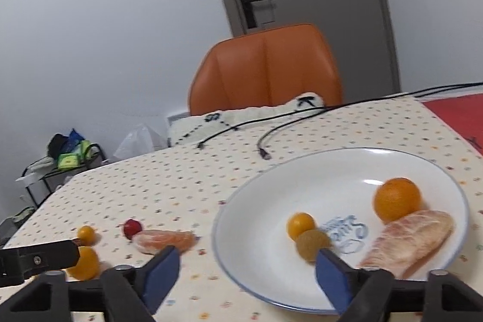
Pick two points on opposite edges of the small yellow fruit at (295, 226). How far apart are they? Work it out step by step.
Real span ~ 2.4 cm
Endpoints: (287, 232), (311, 216)
Span in pixels = sqrt((311 - 287)**2 + (232 - 216)**2) = 29 px
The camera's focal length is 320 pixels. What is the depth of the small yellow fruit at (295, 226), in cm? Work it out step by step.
Depth = focal length * real span / span in pixels = 320 * 2.4 / 29 = 26.5 cm
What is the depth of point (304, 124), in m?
0.542
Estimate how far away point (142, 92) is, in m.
1.791
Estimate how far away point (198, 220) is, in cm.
35.3
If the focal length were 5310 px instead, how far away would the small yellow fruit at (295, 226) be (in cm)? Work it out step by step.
Depth = focal length * real span / span in pixels = 5310 * 2.4 / 29 = 439.4 cm
